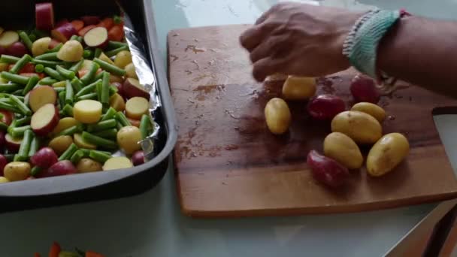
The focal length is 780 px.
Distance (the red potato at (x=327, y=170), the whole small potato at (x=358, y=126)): 66 millimetres
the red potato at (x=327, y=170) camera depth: 813 millimetres
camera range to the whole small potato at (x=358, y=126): 843 millimetres
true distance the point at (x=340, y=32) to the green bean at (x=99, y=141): 281 millimetres
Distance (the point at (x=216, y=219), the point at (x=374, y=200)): 166 millimetres
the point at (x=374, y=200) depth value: 814 millimetres
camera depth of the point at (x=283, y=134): 875 millimetres
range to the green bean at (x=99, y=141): 843 millimetres
